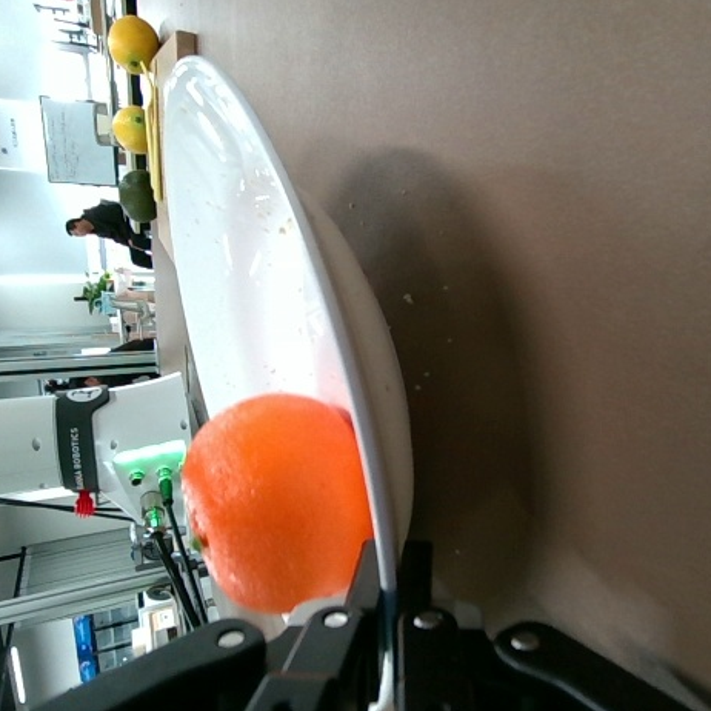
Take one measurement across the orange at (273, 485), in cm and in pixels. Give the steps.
Real span ≈ 6.4 cm
Opposite edges: (256, 398), (297, 604)
Span in pixels = sqrt((297 - 256)^2 + (604 - 398)^2) = 210 px
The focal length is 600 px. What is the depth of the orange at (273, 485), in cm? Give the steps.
Distance = focal length * real span / span in pixels = 600 * 6.4 / 210 = 18.3 cm
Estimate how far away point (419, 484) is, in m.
0.20
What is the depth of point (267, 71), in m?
0.33
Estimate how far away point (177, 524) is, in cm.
71.7
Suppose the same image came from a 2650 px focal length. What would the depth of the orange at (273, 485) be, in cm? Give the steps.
Distance = focal length * real span / span in pixels = 2650 * 6.4 / 210 = 80.8 cm
